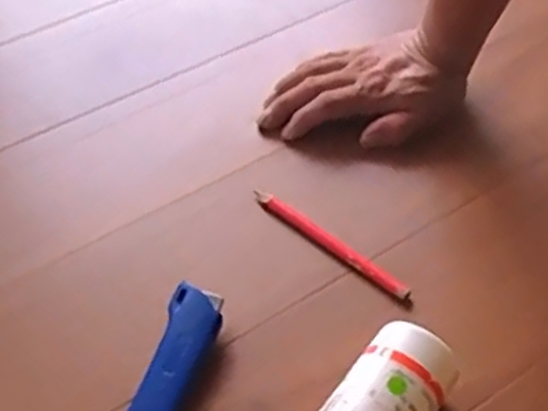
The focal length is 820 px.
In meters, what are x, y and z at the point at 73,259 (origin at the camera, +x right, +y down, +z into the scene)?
(-0.147, 0.040, 0.617)

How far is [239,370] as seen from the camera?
53.9cm

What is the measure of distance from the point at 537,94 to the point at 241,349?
36.3cm

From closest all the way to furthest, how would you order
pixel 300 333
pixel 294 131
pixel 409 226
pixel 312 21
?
1. pixel 300 333
2. pixel 409 226
3. pixel 294 131
4. pixel 312 21

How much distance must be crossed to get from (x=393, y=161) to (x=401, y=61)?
8.9cm

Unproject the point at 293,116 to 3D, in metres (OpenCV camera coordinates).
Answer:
(0.017, -0.074, 0.688)

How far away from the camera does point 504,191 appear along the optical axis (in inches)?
25.25

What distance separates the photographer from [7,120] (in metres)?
0.722

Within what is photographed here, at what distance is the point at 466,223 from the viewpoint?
0.621 m

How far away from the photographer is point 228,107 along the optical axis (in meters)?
0.729

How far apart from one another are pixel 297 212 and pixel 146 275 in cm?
12.3

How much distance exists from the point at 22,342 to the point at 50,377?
37 millimetres

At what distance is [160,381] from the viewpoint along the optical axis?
0.521 metres

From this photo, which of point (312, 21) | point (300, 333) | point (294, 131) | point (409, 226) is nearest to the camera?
point (300, 333)

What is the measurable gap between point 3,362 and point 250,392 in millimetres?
171

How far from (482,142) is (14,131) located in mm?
396

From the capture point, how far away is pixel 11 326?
22.90 inches

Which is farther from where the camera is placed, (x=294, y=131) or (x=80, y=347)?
(x=294, y=131)

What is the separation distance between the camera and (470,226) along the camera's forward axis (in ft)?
2.036

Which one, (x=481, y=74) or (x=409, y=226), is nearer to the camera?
(x=409, y=226)

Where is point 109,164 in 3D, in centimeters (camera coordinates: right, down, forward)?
(-13.5, -3.3, 69.2)

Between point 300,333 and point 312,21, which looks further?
point 312,21

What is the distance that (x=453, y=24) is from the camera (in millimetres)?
610
